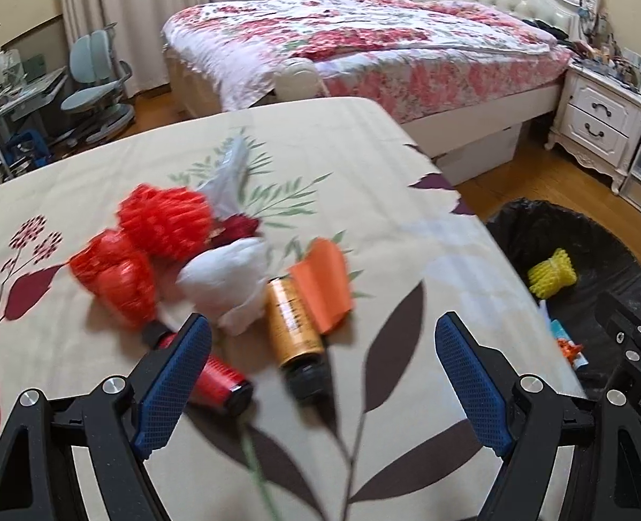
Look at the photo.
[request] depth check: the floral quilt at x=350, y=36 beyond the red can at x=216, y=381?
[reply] yep
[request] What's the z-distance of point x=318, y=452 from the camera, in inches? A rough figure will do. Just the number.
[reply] 6
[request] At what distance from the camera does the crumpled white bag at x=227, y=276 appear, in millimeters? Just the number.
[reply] 152
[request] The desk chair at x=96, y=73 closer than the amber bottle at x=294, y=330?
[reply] nope
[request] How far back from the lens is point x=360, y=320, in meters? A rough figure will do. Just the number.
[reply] 0.19
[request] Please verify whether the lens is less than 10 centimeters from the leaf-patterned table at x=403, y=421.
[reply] nope
